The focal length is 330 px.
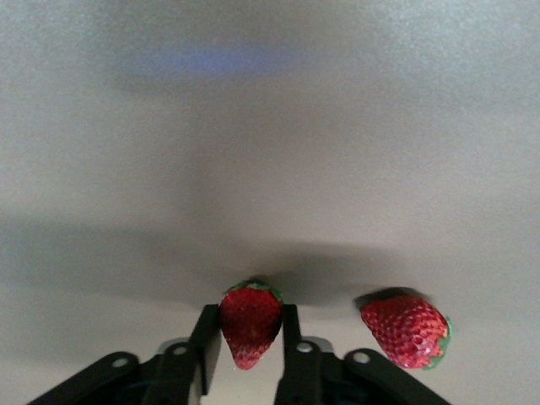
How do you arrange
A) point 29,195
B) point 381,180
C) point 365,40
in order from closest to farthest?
point 365,40
point 381,180
point 29,195

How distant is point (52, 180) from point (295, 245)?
11.4cm

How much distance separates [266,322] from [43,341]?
0.535ft

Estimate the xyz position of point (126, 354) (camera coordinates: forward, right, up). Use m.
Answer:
(0.113, -0.051, -0.053)

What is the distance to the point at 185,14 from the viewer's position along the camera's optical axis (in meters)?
0.11

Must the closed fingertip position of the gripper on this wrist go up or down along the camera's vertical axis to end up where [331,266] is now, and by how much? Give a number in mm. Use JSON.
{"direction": "up", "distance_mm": 30}

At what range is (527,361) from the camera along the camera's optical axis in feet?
0.56

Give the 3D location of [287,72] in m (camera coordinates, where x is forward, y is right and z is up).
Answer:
(0.113, 0.005, 0.046)

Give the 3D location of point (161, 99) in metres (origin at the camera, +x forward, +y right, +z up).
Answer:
(0.123, -0.042, 0.039)

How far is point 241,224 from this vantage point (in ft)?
0.48

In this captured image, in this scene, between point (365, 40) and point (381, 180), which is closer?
point (365, 40)

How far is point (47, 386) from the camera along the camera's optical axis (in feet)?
0.78

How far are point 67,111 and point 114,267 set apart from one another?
80mm

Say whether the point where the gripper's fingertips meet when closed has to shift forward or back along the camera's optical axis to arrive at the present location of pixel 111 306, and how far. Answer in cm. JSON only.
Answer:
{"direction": "forward", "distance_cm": 2.1}

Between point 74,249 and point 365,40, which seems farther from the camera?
point 74,249

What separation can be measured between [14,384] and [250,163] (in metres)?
0.26

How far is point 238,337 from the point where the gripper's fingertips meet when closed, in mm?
21

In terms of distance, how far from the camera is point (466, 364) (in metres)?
0.18

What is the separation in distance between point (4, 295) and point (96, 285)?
0.06m

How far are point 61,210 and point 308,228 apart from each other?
4.60 inches

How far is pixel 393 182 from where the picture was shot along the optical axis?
0.13m

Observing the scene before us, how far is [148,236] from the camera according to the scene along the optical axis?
0.513ft

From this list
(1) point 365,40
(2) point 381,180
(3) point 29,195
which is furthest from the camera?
(3) point 29,195

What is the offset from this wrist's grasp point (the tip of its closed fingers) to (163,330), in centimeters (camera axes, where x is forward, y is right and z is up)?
(2.6, -5.3, -1.4)

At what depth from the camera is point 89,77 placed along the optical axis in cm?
12.1

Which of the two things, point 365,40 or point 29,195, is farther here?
point 29,195

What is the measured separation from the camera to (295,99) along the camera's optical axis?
0.385 ft
